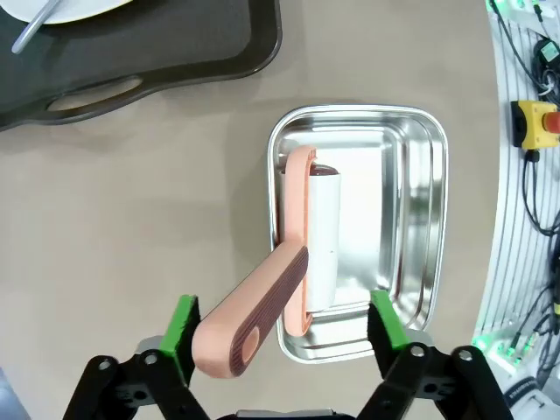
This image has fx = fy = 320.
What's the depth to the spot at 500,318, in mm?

510

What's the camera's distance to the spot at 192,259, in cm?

25.1

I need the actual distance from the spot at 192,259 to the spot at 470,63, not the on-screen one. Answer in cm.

31.2

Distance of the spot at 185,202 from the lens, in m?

0.240

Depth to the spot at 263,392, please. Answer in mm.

294

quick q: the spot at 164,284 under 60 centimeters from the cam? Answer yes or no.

yes

